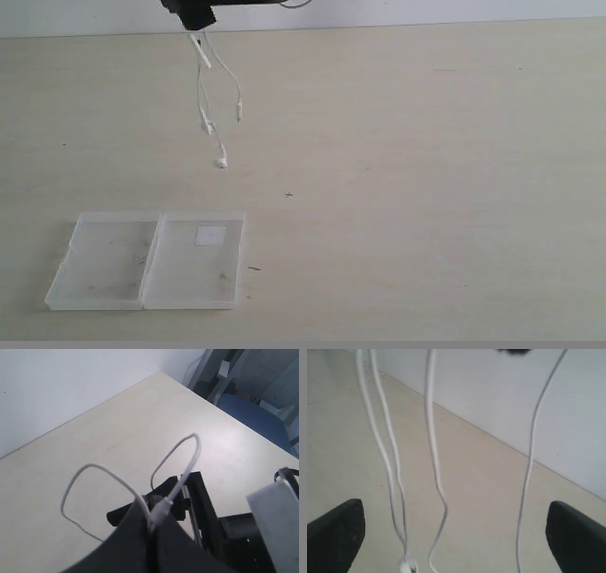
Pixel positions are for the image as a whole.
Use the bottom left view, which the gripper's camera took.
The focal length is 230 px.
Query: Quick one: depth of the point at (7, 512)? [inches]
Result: 17.7
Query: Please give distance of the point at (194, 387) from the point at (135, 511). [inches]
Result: 59.1
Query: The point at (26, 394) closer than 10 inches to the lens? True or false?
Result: False.
